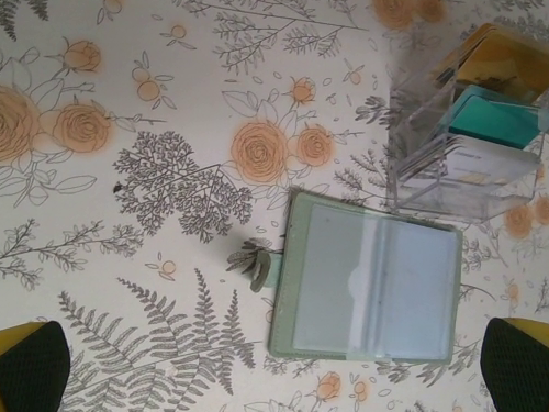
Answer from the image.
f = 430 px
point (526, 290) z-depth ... 0.39 m.
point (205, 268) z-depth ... 0.25 m.
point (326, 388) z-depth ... 0.29 m.
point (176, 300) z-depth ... 0.25 m.
